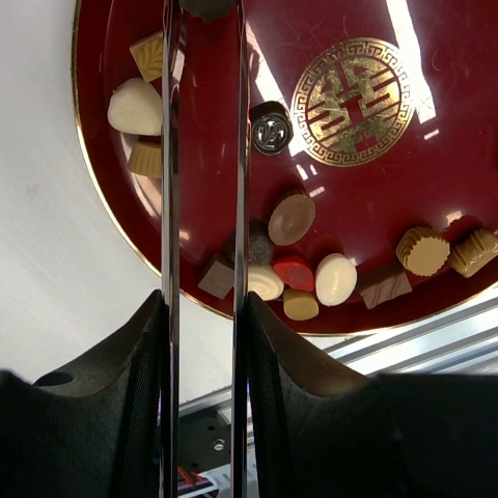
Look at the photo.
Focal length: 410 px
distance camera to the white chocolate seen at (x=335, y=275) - 266 millimetres
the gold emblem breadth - 66 millimetres
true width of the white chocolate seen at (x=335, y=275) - 27 millimetres
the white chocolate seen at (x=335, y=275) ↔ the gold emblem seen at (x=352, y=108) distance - 103 millimetres
